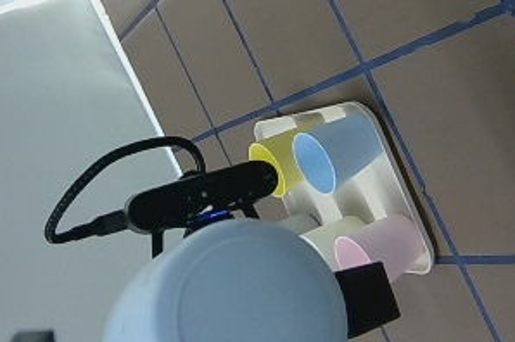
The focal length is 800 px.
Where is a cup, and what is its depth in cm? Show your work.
Pixel: (391, 240)
Endpoints: (368, 223), (392, 280)
Apparent size = √((392 − 368)² + (280 − 223)²) = 62 px
Real size ≈ 6.8 cm
Depth = focal length × real size ÷ apparent size = 800 × 6.8 ÷ 62 = 87.7 cm
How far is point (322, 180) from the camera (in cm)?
93.7
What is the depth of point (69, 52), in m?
2.66
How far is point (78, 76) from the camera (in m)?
2.65
